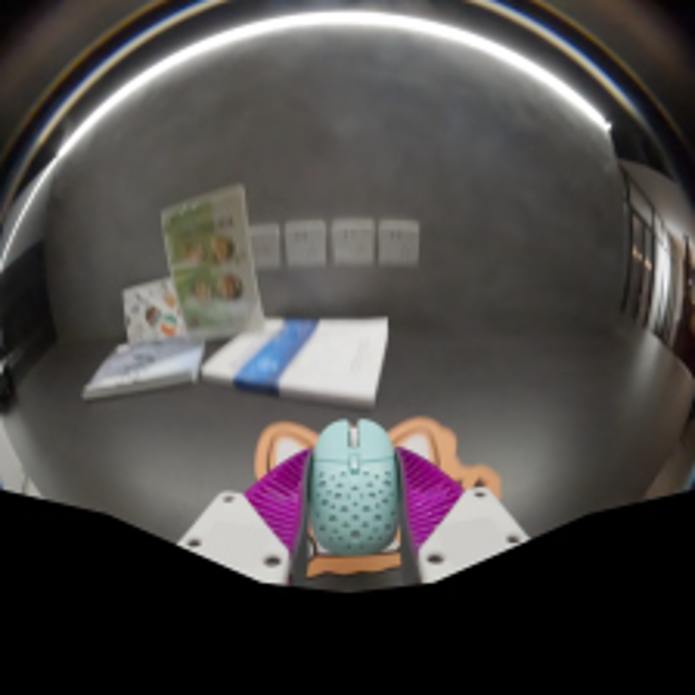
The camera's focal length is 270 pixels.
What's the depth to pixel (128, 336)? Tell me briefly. 558 mm or so.
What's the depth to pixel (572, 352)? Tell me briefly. 500 mm or so.
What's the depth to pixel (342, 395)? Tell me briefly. 379 mm or so.
